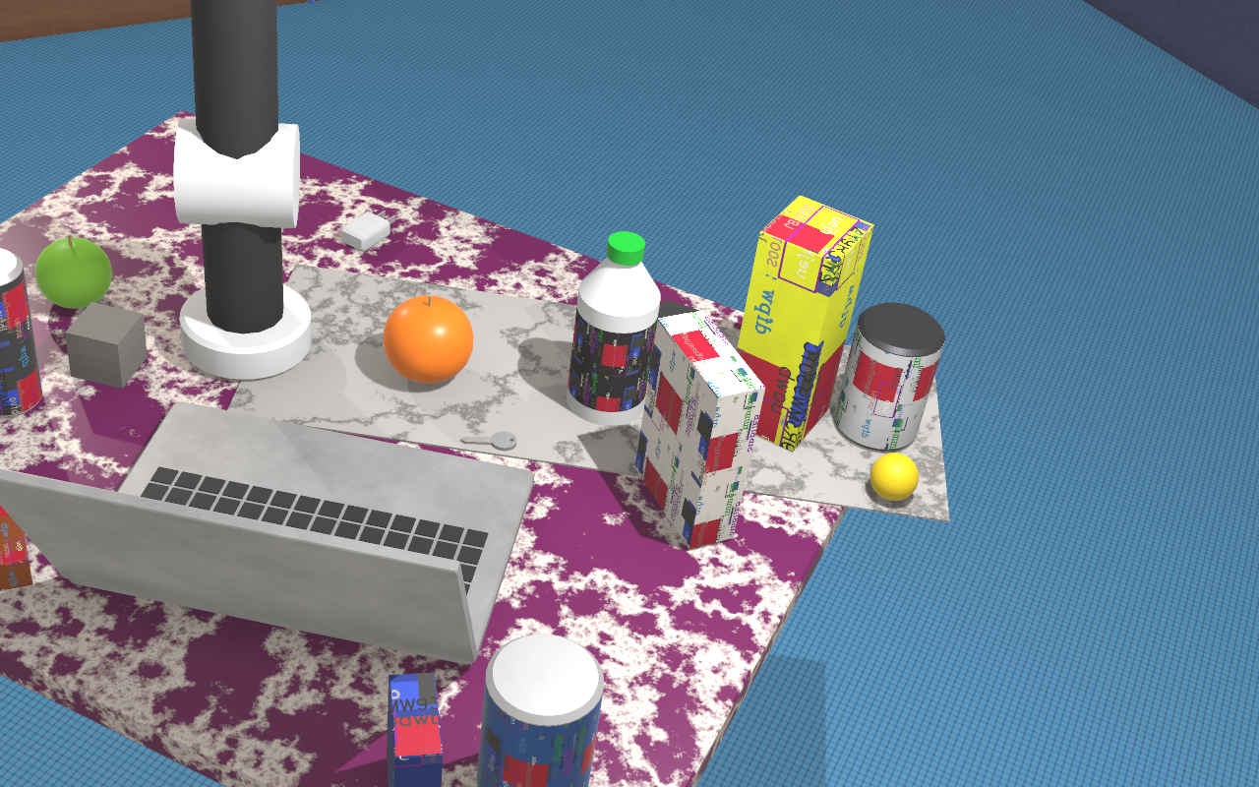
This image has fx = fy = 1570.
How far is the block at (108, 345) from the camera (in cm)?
129.0
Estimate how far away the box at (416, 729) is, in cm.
96.6
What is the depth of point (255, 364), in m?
1.318
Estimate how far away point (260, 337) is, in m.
1.322
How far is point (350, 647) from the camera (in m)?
1.117
